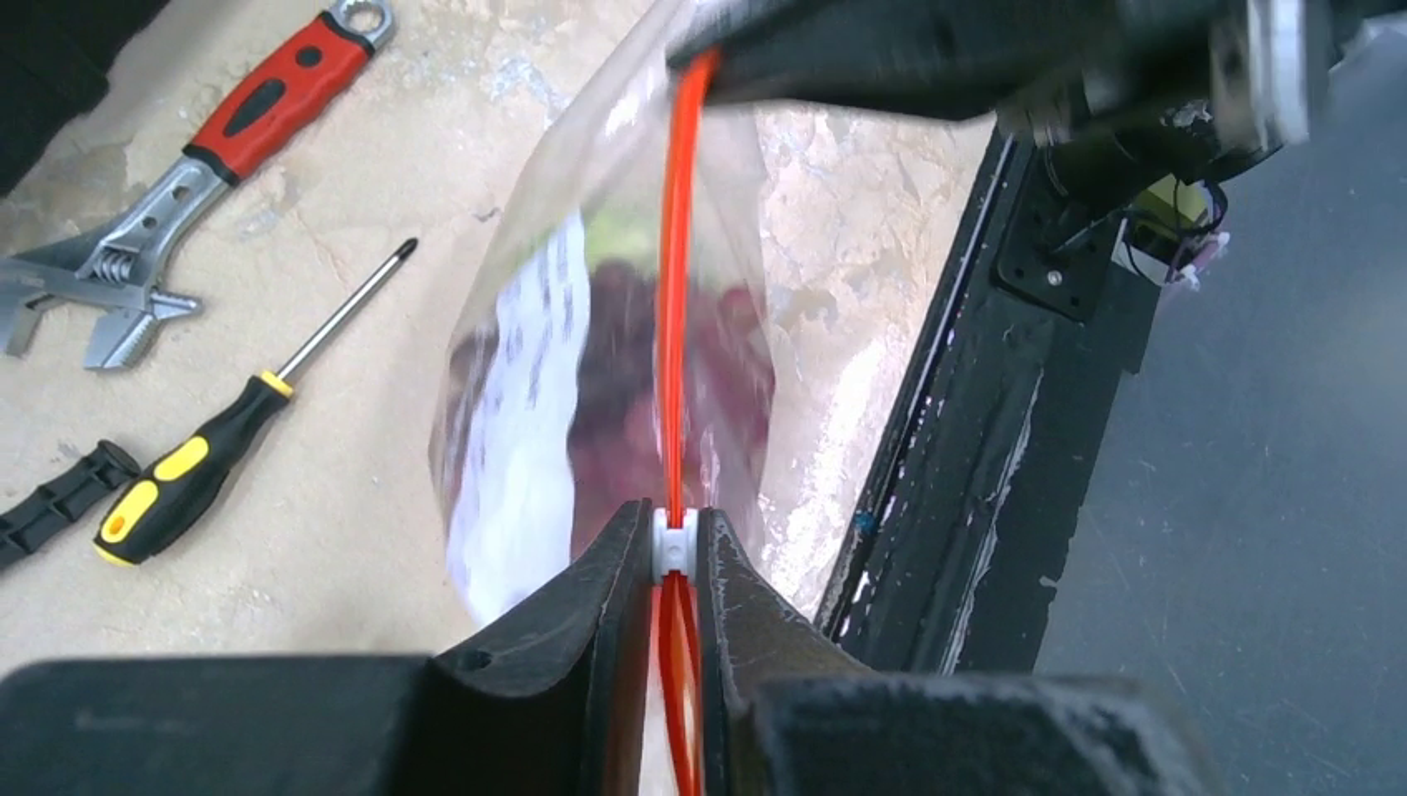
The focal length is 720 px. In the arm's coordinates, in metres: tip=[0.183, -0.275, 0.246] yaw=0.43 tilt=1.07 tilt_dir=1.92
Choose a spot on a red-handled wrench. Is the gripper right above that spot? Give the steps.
Red-handled wrench: pixel (100, 269)
Spot straight below the gripper: (625, 548)
Offset right in the image ~ -0.257 m
Offset up in the image ~ 0.126 m
Image right, in the arm's axes = (cos(yaw), sin(yaw)) = (cos(0.43), sin(0.43)) = (0.909, 0.417)
Image up, in the arm's axes = (-sin(yaw), cos(yaw)) = (-0.417, 0.909)
Move = offset right * image right + offset up * image up = -0.257 * (0.909, 0.417) + 0.126 * (-0.417, 0.909) = (-0.286, 0.007) m
Goal = tip + move = (0.183, -0.275) + (-0.286, 0.007) = (-0.103, -0.268) m
Distance to move = sqrt((-0.286)**2 + 0.007**2) = 0.286 m
Lined up (within 0.02 m)? 0.286 >= 0.02, so no
